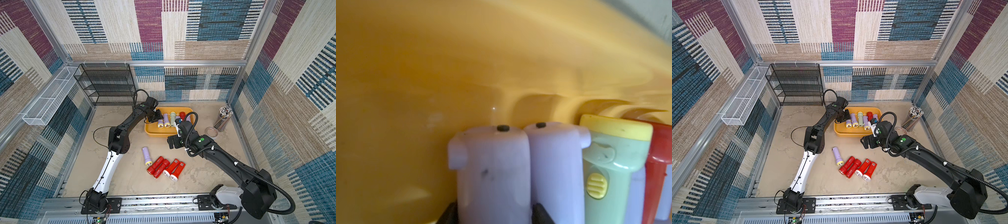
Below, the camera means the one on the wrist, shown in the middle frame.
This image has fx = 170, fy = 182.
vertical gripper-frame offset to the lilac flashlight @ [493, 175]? 3.4 cm up
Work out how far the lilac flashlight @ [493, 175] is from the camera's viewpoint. 7.4 cm
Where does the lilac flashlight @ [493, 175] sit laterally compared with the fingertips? 0.2 cm to the left
